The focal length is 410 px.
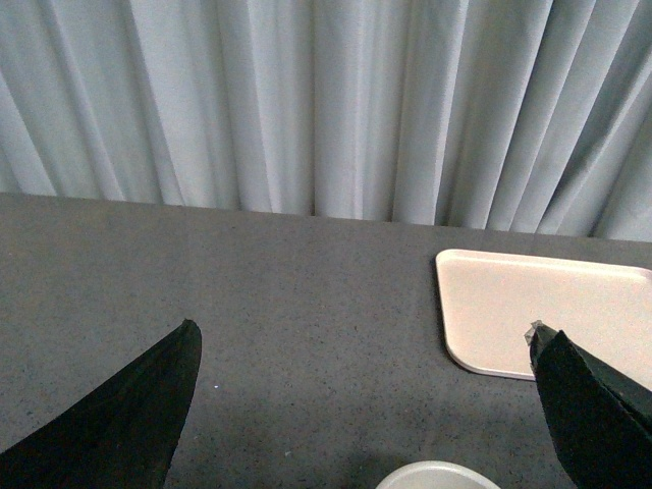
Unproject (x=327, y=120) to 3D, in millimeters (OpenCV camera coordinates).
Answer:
(3, -191, 597)

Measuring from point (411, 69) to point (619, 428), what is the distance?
55.9cm

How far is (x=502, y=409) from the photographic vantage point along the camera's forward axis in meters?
0.363

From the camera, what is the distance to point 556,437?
0.290 feet

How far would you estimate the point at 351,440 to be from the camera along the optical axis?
1.094 feet

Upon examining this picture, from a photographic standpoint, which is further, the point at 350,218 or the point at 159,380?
the point at 350,218

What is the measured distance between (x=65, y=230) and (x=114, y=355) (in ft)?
1.105

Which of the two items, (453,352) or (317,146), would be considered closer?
(453,352)

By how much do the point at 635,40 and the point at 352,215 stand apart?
1.429ft

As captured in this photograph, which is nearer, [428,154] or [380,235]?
[428,154]

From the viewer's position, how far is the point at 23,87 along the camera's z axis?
626 millimetres

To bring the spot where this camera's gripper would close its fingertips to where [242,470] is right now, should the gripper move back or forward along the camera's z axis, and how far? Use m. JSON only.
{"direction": "forward", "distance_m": 0.208}

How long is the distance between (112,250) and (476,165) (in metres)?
0.556

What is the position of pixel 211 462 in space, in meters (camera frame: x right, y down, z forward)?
(-0.089, 0.165, 0.315)

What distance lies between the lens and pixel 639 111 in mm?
552

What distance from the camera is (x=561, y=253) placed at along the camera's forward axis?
598 millimetres

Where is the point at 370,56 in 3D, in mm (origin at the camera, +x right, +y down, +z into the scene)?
(61, -266, 555)

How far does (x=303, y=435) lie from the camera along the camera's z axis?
1.106 ft

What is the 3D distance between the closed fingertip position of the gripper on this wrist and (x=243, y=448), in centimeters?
27.3

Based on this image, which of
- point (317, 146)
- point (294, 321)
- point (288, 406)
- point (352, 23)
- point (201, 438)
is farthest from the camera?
point (317, 146)

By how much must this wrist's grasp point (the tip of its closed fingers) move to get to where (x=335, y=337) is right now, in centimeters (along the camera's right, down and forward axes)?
(0.2, 7.2, 33.4)

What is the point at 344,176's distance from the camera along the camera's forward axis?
0.644 meters

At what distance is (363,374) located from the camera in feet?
1.290

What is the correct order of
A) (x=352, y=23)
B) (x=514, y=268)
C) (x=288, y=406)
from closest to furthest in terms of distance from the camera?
1. (x=288, y=406)
2. (x=352, y=23)
3. (x=514, y=268)

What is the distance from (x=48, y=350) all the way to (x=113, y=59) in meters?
0.427

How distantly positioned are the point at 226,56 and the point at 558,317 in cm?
54.6

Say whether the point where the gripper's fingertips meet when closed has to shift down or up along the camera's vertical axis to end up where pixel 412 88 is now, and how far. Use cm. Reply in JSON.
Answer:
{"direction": "up", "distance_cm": 24.7}
